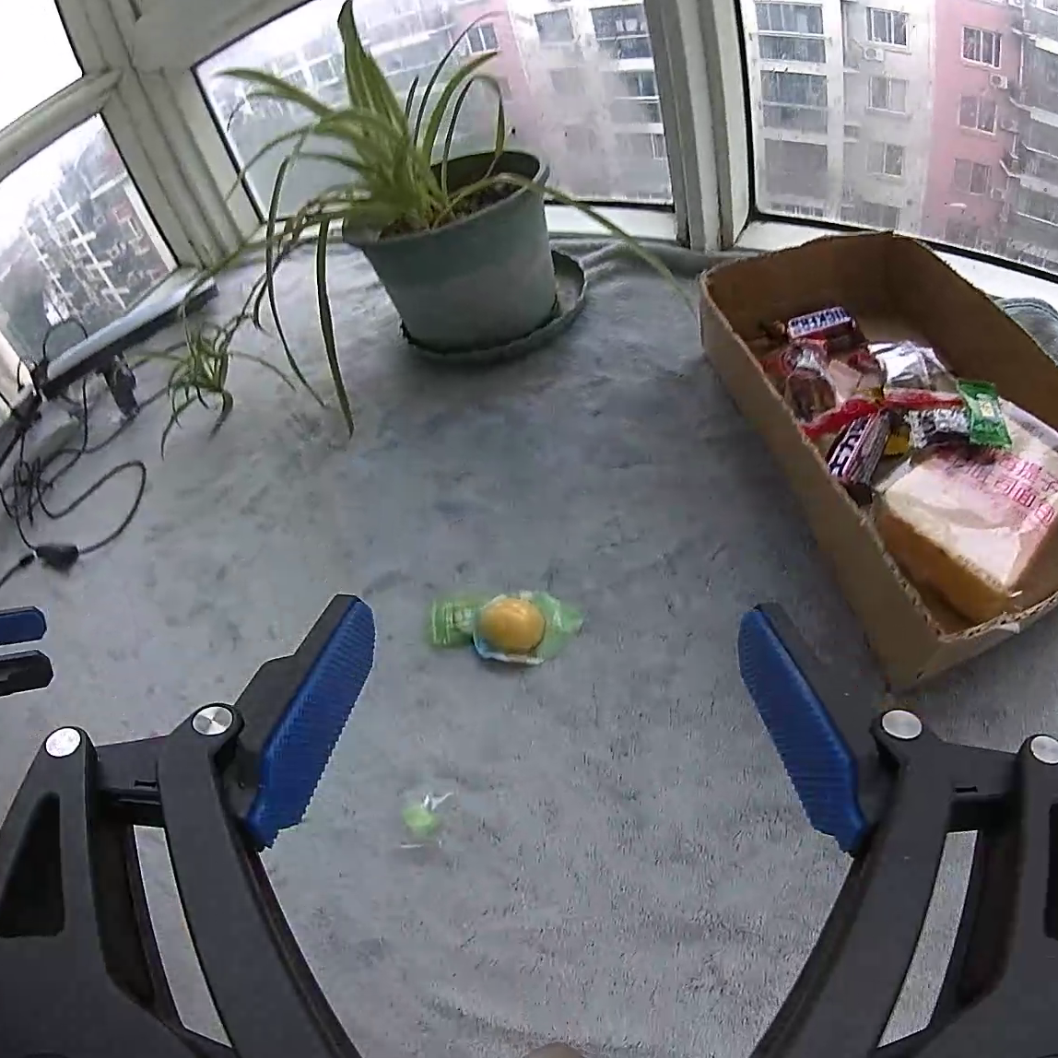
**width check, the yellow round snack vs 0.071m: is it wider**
no

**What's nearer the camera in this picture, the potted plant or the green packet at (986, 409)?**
the green packet

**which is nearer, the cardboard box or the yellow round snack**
the yellow round snack

